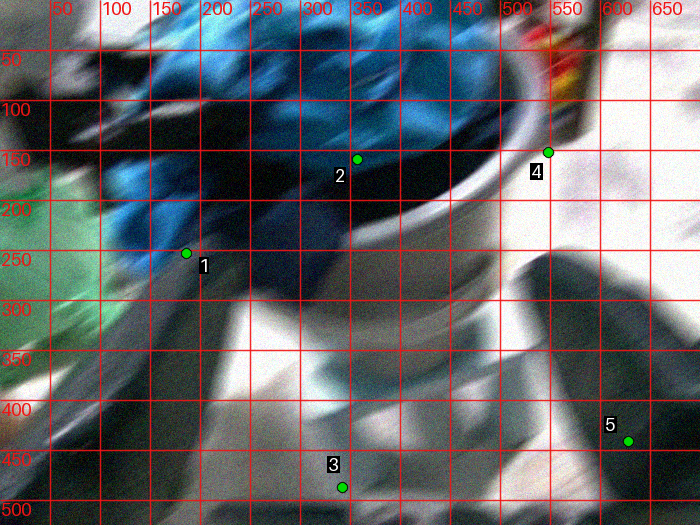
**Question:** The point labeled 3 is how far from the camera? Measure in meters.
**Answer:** 0.717 meters.

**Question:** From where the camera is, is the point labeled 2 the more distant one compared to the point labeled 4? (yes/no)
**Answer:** No.

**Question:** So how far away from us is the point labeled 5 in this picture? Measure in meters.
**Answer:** 0.067 meters.

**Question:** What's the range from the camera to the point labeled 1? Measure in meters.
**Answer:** 0.089 meters.

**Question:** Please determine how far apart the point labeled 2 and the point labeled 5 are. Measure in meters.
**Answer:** 0.222 meters.

